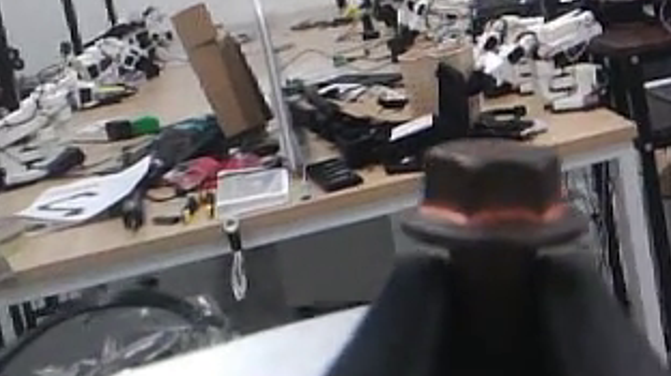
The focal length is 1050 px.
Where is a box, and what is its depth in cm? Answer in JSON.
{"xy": [231, 84], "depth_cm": 229.7}
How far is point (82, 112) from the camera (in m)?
2.989
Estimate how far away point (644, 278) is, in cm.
203.9
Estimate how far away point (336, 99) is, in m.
2.480
